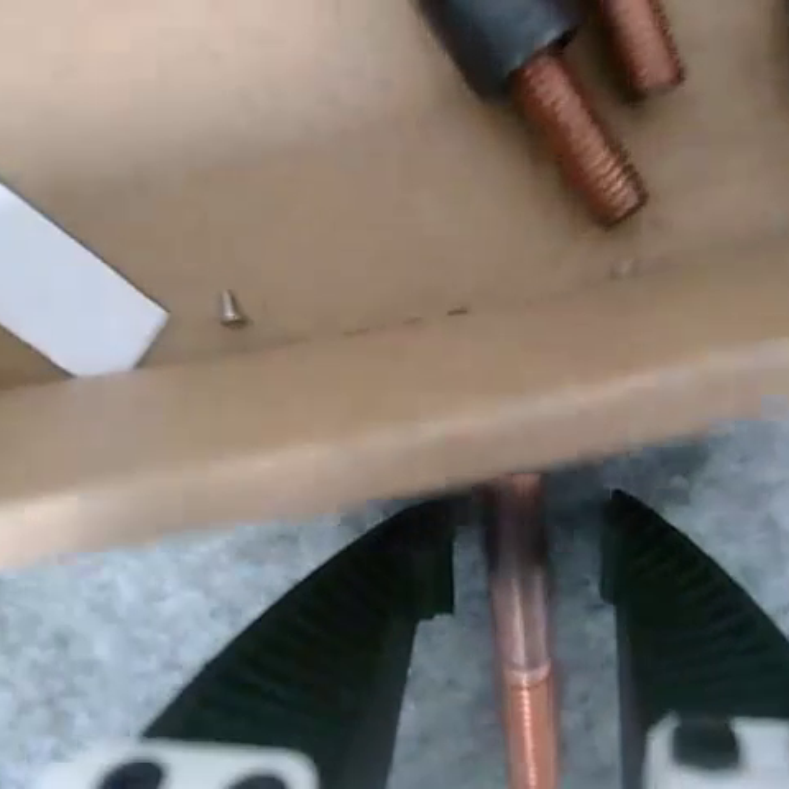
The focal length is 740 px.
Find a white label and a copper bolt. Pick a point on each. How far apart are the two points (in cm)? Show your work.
White label: pixel (55, 280), depth ~ 11.2 cm
Copper bolt: pixel (518, 659), depth ~ 12.0 cm
Offset in the image plane ~ 9.2 cm
Depth offset = 12.0 - 11.2 = 0.8 cm
Straight-line distance = sqrt(offset in the image plane**2 + depth offset**2) = sqrt(9.2**2 + 0.8**2) = 9.2 cm
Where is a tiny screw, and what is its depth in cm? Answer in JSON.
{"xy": [229, 306], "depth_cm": 11.4}
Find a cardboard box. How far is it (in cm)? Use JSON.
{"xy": [467, 413], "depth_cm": 5.3}
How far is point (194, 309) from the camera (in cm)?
11.5
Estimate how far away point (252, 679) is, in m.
0.088
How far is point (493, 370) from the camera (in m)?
0.064
